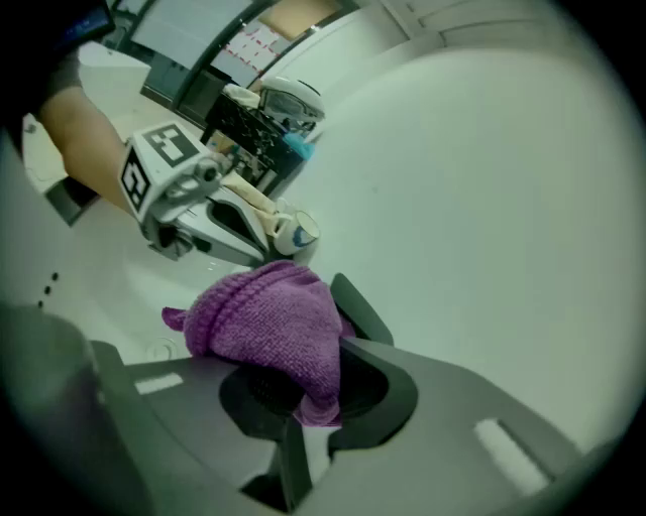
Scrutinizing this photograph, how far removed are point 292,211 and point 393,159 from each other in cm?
27.1

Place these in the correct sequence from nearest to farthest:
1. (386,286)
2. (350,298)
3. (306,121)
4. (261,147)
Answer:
(350,298) → (386,286) → (261,147) → (306,121)

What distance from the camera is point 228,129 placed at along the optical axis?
0.533 meters

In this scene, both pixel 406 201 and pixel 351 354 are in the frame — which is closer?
pixel 351 354

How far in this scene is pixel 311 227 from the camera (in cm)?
34.1

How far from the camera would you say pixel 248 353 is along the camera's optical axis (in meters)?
0.060

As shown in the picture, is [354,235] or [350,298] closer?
[350,298]

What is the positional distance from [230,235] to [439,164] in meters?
0.344

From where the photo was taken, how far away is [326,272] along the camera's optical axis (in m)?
0.288

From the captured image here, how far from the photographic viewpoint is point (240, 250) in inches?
5.89

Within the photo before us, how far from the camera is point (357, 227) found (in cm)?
28.3

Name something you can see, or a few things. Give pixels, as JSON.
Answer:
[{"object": "cloth", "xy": [270, 323]}]

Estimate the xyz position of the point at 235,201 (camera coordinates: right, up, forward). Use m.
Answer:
(-0.113, 0.072, 0.173)

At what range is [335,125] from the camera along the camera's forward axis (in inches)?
30.95

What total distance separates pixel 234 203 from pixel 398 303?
241mm

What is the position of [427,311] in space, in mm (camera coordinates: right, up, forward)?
(118, -62, 149)

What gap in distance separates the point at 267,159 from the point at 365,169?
57.4 cm

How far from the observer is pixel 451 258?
152 mm
